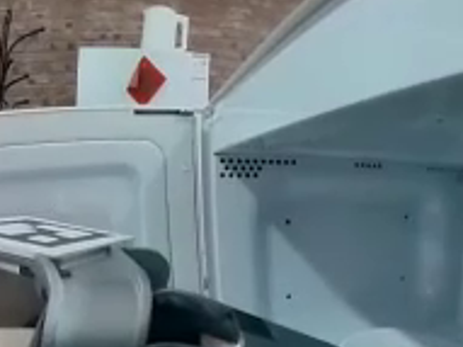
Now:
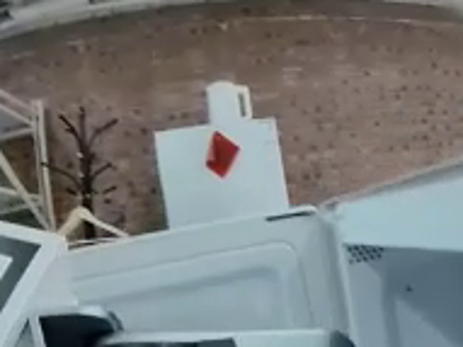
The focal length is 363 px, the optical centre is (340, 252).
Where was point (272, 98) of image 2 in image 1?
[213, 35]
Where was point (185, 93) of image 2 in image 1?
[122, 13]
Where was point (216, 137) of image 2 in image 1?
[144, 63]
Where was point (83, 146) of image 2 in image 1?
[2, 52]
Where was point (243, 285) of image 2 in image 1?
[97, 183]
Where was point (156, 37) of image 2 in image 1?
out of view
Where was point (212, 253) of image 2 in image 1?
[67, 141]
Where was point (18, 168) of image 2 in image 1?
out of view
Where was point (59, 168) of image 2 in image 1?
out of view
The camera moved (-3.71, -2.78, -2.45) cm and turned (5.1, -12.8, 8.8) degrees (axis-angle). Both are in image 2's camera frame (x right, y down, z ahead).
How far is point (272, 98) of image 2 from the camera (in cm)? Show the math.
Match in image 1: (213, 35)
Lens distortion: too large to triangulate
Estimated depth ≈ 208.1 cm
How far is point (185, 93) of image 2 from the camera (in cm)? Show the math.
Match in image 1: (122, 13)
Lens distortion: too large to triangulate
Estimated depth ≈ 194.0 cm
